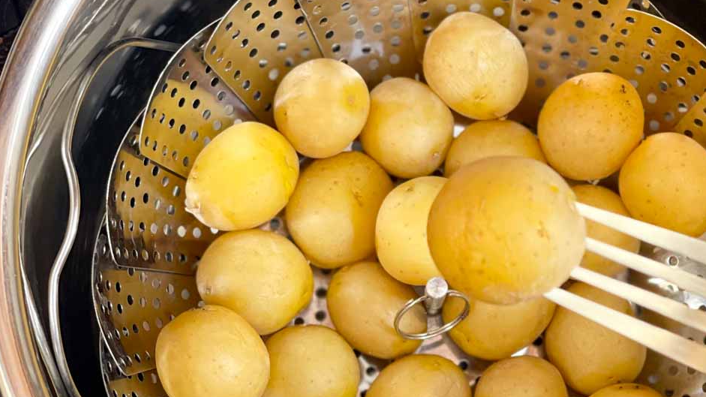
Q1. length the basket center ring handle at (433, 310) please
Answer in millimeters. Roughly is fine.
A1. roughly 22 millimeters

Q2. Grasp planning: width of the yellow baby potato at (505, 230) (millimeters)? Roughly is fine.
A2. roughly 36 millimeters

Q3. which is deeper the fork tine at (679, 243) or the basket center ring handle at (433, 310)
A3. the basket center ring handle

